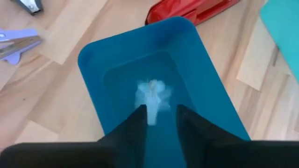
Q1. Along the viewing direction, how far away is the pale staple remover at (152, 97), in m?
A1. 0.208 m.

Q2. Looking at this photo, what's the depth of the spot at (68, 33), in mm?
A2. 214 mm.

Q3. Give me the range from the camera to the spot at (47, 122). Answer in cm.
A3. 18.8 cm.

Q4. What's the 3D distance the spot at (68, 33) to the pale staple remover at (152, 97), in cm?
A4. 14.9 cm.

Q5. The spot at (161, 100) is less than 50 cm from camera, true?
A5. Yes.

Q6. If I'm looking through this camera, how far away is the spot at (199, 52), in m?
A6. 0.166 m.

